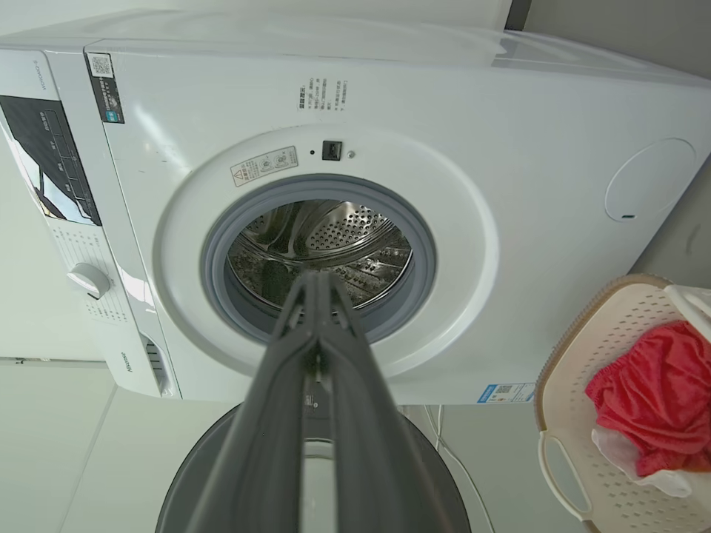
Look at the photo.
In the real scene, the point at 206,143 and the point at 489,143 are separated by 12.3 inches, point to point.
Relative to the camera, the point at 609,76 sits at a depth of 15.8 inches.
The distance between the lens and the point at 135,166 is 15.3 inches.
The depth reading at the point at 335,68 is 13.8 inches.
